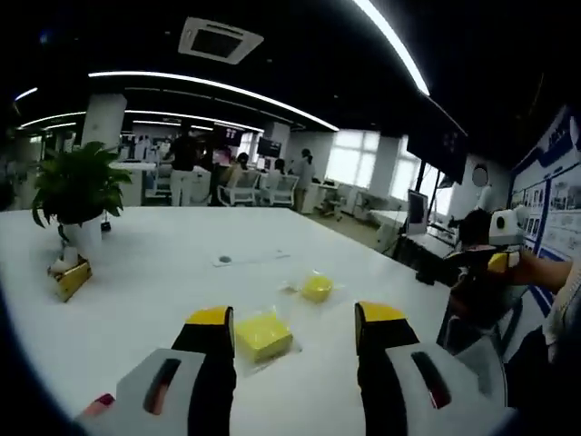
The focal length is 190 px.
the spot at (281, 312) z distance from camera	401 millimetres
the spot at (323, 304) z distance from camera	454 millimetres
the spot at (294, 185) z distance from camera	3505 millimetres
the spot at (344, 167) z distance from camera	5637 millimetres
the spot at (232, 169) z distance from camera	2812 millimetres
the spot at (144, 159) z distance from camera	3724 millimetres
